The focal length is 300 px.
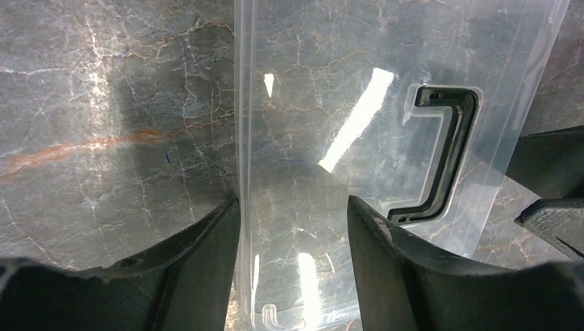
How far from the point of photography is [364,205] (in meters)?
0.127

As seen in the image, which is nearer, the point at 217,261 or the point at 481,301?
the point at 481,301

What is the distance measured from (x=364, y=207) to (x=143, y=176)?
96mm

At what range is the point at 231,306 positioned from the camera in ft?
0.583

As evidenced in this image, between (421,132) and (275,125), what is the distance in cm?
9.3

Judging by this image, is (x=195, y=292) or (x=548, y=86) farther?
(x=548, y=86)

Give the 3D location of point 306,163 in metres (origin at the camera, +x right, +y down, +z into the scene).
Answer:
(0.005, -0.001, 0.158)

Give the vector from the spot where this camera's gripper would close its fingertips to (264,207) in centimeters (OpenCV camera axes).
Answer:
(-1.5, 0.4, 1.0)

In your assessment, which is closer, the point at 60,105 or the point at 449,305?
the point at 449,305

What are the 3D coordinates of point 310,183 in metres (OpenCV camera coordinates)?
(0.008, 0.010, 0.164)

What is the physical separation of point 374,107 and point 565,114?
0.590ft

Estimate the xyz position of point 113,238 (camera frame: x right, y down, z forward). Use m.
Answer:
(-0.084, 0.033, 0.135)

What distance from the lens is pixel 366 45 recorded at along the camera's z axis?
14.4 centimetres

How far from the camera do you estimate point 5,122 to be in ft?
0.343

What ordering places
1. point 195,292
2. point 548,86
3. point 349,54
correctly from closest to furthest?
point 195,292 → point 349,54 → point 548,86

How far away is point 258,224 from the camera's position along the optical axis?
16.2 cm

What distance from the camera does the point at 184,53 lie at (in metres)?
0.117

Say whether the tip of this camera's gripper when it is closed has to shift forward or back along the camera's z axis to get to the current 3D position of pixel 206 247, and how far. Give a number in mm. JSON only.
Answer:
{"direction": "back", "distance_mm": 58}

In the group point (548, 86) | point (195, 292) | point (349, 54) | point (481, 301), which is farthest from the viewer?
point (548, 86)

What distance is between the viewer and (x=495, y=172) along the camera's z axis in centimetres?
22.4

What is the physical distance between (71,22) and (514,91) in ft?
0.796

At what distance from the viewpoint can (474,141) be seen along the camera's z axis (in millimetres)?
202

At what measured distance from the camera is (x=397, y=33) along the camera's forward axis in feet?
0.485

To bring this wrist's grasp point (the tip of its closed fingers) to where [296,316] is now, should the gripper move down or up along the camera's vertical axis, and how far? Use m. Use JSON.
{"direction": "down", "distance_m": 0.085}

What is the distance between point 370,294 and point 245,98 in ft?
0.308

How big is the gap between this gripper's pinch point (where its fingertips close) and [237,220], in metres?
0.029

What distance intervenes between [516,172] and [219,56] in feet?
0.668
